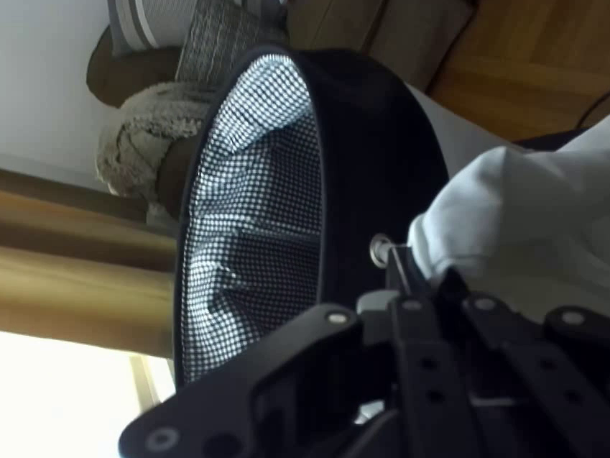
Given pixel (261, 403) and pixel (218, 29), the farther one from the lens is pixel (218, 29).
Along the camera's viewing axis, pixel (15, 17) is 182 cm out.
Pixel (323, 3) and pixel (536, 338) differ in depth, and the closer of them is pixel (536, 338).
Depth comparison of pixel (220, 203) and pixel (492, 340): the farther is pixel (220, 203).
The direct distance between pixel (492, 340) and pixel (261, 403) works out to 5 cm.
